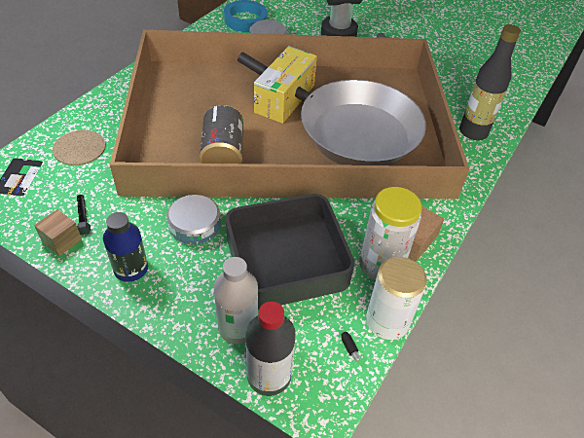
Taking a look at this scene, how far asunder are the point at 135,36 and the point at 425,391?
1.893 meters

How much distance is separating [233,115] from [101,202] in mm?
274

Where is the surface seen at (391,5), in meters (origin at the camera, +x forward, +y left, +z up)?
(1.459, -0.257, 0.550)

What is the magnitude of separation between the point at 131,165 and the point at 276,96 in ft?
1.028

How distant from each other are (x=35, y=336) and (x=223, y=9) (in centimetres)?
94.4

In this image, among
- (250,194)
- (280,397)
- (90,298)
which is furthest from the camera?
(250,194)

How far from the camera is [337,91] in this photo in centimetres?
116.1

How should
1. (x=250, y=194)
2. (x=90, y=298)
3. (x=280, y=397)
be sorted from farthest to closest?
(x=250, y=194)
(x=90, y=298)
(x=280, y=397)

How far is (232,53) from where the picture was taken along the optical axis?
1.234 metres

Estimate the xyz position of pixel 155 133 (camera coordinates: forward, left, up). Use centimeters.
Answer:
(109.5, 25.9, 16.2)

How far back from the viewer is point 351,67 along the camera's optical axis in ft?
4.156

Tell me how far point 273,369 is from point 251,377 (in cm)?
5.4

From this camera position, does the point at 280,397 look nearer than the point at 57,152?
Yes

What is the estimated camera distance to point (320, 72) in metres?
1.249

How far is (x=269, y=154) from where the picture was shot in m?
1.073

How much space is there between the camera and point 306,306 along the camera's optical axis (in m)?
0.866

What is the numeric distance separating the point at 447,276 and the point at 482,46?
0.705 metres

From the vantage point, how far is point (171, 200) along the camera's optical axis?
99.1 centimetres

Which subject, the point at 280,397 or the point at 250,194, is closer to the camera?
the point at 280,397

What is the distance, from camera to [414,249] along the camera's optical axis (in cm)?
91.0

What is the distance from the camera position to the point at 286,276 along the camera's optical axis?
2.937 feet

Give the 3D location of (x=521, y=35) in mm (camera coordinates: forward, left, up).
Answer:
(1398, -570, 456)
